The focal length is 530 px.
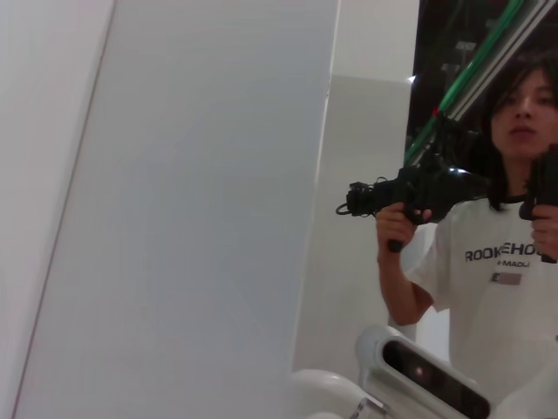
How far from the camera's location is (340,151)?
1.805 metres

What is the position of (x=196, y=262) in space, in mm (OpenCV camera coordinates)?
(-117, 77, 810)

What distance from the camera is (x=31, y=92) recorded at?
0.697 m

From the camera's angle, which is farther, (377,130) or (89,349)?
(377,130)

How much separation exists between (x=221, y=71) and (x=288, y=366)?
18.85 inches

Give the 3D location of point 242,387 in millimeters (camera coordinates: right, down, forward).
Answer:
(-44, 257, 782)

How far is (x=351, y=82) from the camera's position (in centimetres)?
187.6

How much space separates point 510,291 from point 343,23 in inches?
49.62

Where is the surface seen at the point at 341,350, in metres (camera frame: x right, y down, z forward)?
(0.208, 0.423, 1.624)

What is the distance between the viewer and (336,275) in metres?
1.686

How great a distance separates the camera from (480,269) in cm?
108.9

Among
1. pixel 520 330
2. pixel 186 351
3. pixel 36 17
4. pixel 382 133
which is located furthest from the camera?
pixel 382 133

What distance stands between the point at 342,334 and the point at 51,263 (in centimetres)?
103.9

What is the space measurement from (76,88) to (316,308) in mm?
1068

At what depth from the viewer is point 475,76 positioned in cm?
348.5

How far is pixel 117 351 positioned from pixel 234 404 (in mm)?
189

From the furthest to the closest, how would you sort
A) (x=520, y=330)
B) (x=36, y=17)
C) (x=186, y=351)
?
(x=520, y=330) > (x=186, y=351) > (x=36, y=17)

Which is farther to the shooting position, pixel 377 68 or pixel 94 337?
pixel 377 68

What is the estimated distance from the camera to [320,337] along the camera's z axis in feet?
5.369

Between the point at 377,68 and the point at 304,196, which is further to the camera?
the point at 377,68

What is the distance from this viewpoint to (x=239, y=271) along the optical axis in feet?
2.654

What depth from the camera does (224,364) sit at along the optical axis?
2.578ft

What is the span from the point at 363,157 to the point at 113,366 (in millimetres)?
1217
